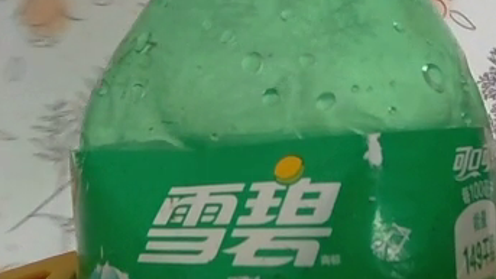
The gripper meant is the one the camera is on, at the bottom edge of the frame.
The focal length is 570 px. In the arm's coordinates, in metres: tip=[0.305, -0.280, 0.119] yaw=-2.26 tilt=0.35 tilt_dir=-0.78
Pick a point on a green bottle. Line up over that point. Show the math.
Green bottle: pixel (288, 153)
Spot straight below the gripper: (293, 277)
Offset right in the image ~ -0.002 m
Offset up in the image ~ 0.027 m
Image right, in the arm's axes = (cos(yaw), sin(yaw)) = (cos(-2.26), sin(-2.26)) = (-0.636, -0.772)
Image up, in the arm's axes = (-sin(yaw), cos(yaw)) = (0.772, -0.636)
Move = offset right * image right + offset up * image up = -0.002 * (-0.636, -0.772) + 0.027 * (0.772, -0.636) = (0.022, -0.016) m
Target = tip + move = (0.305, -0.280) + (0.022, -0.016) = (0.327, -0.296) m
Length of the move = sqrt(0.022**2 + (-0.016)**2) = 0.027 m
Lined up before moving (within 0.02 m)? 0.027 >= 0.02, so no
